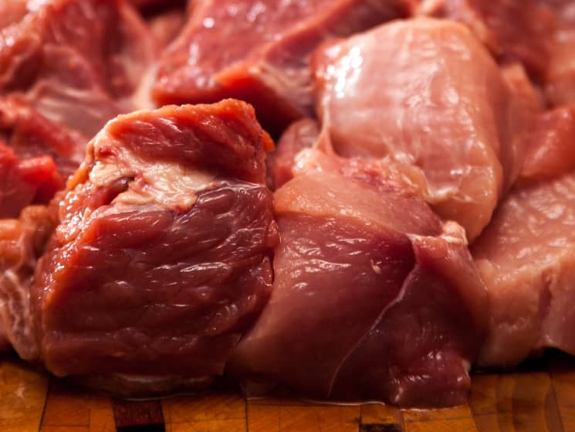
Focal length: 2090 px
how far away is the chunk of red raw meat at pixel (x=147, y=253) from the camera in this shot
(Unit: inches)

15.6 inches

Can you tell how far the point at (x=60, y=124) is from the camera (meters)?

0.436 meters

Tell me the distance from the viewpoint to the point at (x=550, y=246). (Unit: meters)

0.413 meters

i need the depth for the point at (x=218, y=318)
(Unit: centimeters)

39.6 centimeters

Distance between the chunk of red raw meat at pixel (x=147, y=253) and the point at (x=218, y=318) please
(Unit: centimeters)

1.8 centimeters

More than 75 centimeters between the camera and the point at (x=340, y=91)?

no

